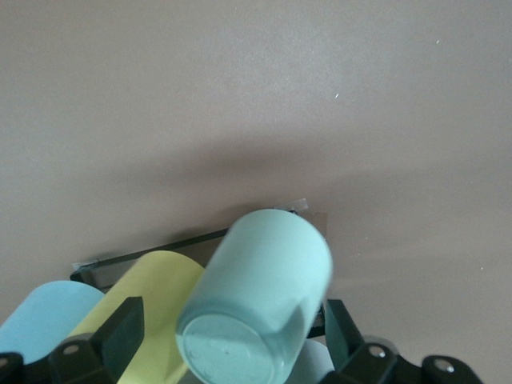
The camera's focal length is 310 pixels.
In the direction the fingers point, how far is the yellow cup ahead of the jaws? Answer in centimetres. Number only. 0.9
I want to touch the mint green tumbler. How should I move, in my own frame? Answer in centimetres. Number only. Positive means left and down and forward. -1.0, -1.6, -2.2
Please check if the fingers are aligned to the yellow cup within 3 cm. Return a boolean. False
